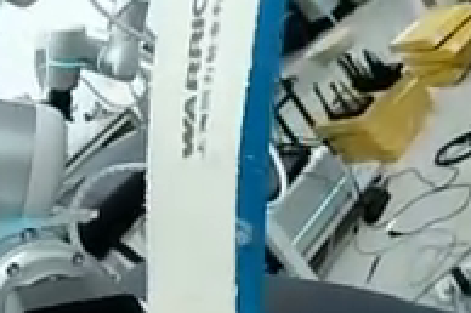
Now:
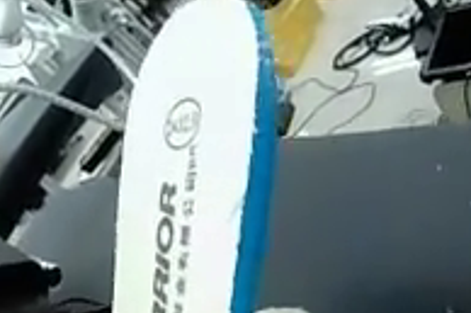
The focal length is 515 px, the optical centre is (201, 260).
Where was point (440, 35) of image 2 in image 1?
out of view
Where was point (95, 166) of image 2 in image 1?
hidden
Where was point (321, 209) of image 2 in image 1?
out of view
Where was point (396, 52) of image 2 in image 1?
out of view
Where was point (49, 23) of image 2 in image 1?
hidden
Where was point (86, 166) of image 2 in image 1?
hidden
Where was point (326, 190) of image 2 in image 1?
out of view
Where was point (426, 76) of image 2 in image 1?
out of view
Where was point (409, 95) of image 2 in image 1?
out of view
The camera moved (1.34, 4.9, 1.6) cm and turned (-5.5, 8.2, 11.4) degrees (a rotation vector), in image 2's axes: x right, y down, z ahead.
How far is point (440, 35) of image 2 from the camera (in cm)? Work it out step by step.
In image 1: out of view, so can't triangulate
Depth ~ 94.5 cm
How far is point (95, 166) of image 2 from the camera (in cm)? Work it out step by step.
In image 1: hidden, so can't triangulate
Depth ~ 221.0 cm
